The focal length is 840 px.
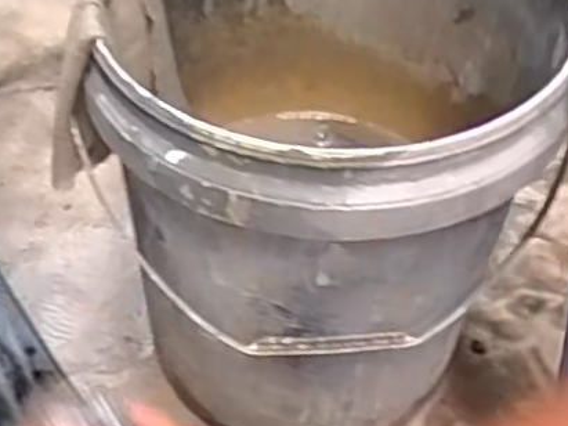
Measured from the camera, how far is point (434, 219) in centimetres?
46.4

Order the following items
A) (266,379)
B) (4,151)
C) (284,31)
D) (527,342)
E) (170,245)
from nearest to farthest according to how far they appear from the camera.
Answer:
1. (170,245)
2. (266,379)
3. (284,31)
4. (527,342)
5. (4,151)

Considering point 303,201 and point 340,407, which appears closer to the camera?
point 303,201

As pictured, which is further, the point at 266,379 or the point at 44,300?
the point at 44,300

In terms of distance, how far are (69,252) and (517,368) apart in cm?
44.0

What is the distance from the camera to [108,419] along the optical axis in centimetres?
42.5

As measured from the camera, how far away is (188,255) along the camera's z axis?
542 mm

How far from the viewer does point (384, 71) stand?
736mm

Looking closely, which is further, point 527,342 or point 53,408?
point 527,342

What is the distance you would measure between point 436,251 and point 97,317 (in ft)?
1.28

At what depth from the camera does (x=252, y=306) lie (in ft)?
1.79

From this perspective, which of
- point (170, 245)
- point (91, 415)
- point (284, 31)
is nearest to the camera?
point (91, 415)

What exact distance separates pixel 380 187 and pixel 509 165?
0.243ft

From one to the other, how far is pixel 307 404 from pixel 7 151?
1.639 ft

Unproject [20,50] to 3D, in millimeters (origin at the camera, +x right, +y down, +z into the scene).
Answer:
(-342, -211, 1061)

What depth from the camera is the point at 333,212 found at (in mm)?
443

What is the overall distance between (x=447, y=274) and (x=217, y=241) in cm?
15.0

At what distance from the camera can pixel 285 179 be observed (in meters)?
0.44

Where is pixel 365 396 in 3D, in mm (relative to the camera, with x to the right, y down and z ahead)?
(60, 137, 642)

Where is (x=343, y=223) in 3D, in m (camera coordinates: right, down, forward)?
(0.031, 0.005, 0.448)

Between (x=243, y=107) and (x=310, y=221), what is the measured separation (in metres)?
0.34

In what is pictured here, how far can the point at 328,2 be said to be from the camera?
0.71 meters

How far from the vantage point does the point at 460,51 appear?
0.68 meters
